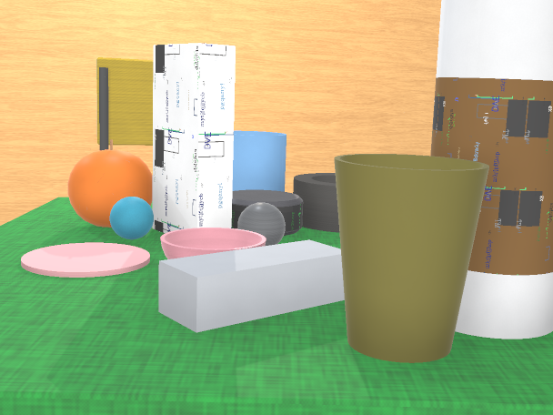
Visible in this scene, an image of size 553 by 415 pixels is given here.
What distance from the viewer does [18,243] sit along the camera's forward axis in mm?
631

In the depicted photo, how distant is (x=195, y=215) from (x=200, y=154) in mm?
56

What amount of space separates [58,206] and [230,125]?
0.928ft

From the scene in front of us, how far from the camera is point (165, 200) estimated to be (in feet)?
2.243

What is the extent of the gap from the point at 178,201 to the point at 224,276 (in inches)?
9.81

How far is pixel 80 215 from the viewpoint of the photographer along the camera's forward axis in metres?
0.691

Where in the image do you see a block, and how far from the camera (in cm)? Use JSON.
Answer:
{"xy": [249, 283], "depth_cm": 43.8}

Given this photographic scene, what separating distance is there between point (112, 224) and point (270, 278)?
0.249 m

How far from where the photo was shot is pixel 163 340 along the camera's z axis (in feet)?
1.328

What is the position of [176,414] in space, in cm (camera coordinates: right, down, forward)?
(-4.7, 9.7, 33.4)

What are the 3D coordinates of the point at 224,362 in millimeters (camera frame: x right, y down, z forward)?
(-28, 82, 375)

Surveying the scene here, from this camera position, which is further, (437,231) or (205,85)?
(205,85)

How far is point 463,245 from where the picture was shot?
37.2 centimetres

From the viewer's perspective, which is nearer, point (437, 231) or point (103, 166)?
point (437, 231)

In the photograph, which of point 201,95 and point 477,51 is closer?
point 477,51

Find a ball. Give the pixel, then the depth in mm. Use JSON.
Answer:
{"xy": [131, 217], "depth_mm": 639}

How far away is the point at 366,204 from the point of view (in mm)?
367

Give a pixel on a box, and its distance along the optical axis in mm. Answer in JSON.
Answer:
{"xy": [193, 136], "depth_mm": 632}

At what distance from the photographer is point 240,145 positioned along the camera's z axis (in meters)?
0.769

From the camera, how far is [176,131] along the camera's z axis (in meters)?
0.655
